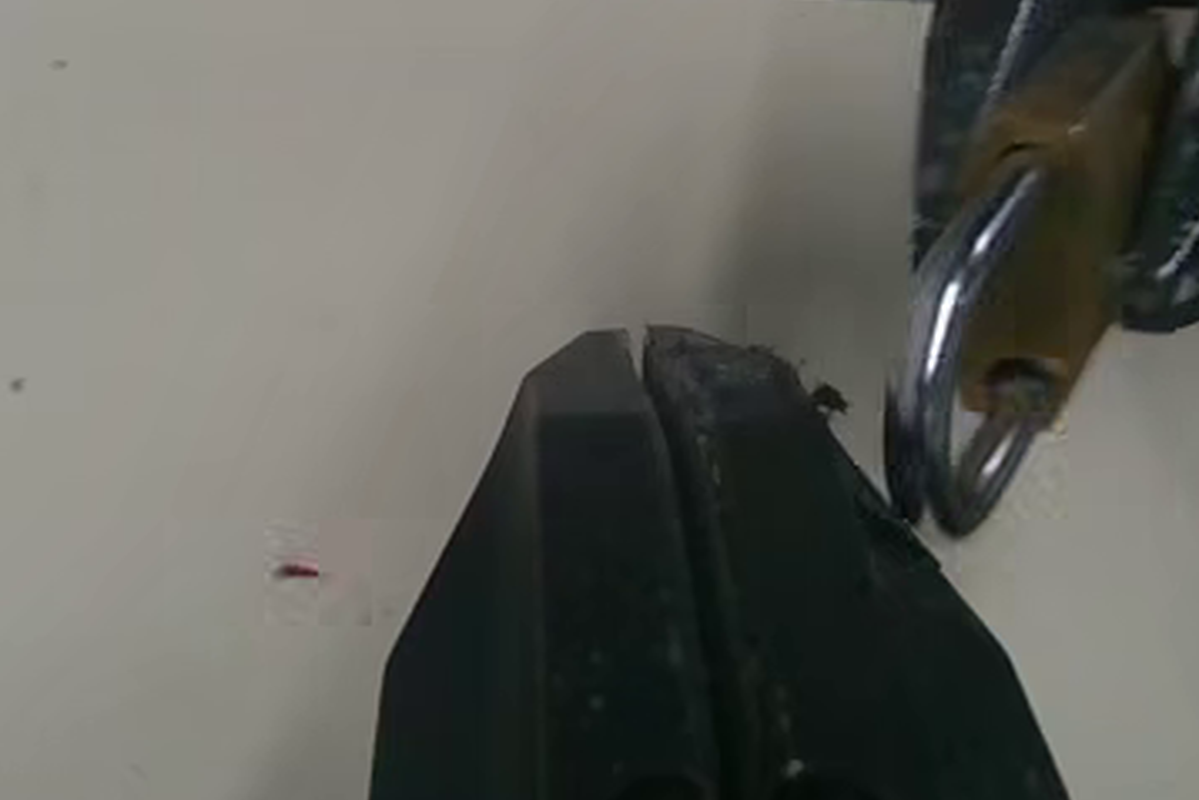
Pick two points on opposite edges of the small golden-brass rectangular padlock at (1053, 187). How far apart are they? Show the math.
Actual size ≈ 3.1 cm
Edges: (1007, 366), (1096, 22)
Size in pixels = √((1096 - 1007)² + (366 - 22)²) = 355 px
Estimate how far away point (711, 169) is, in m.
0.300
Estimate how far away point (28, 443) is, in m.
0.195
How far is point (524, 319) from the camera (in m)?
0.242
